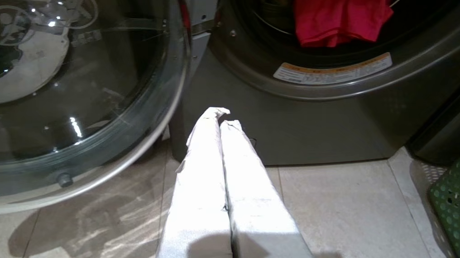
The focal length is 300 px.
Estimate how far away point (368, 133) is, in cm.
77.1
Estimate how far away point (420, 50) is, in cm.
59.6
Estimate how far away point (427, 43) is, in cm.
58.4
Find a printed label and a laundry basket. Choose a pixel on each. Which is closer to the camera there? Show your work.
Printed label: pixel (291, 73), depth ≈ 64.1 cm
Laundry basket: pixel (456, 191), depth ≈ 70.6 cm
Compare the depths: 64.1 < 70.6
Closer: printed label
